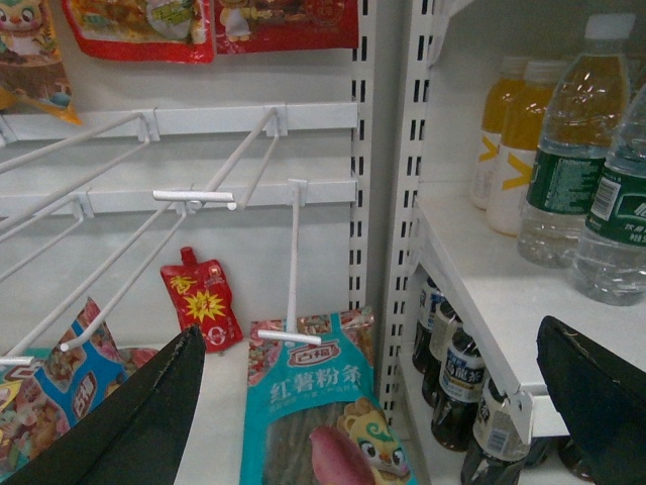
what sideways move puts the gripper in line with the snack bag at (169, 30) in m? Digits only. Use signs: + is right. -0.175
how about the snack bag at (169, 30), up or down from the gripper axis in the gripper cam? up
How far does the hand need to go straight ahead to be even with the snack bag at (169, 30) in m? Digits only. 0.397
